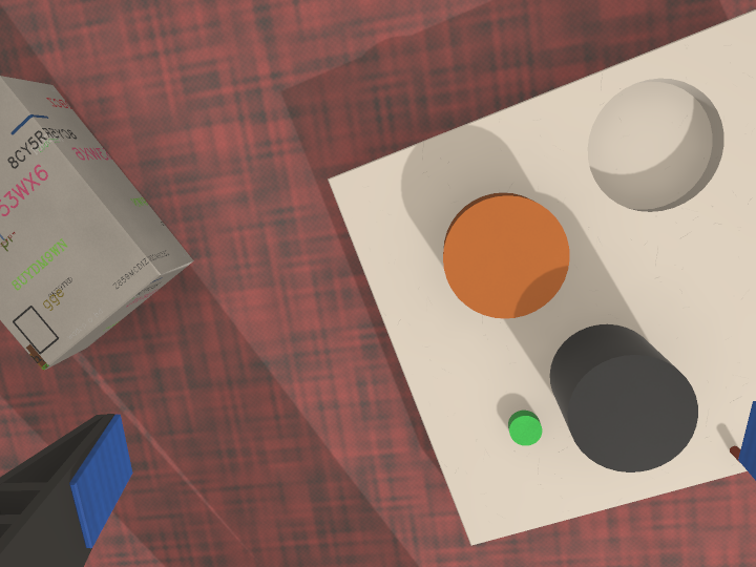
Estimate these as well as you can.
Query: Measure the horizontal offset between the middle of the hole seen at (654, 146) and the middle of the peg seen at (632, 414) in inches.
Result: 4
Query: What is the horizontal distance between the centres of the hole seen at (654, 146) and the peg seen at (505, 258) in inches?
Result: 3
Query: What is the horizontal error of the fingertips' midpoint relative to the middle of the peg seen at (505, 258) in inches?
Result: 1
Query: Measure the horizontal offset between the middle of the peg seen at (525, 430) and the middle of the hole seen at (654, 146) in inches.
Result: 5
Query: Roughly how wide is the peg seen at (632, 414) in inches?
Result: 2
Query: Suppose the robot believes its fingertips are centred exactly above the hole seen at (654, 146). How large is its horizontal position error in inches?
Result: 4
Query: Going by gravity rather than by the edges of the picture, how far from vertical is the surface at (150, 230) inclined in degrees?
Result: 0
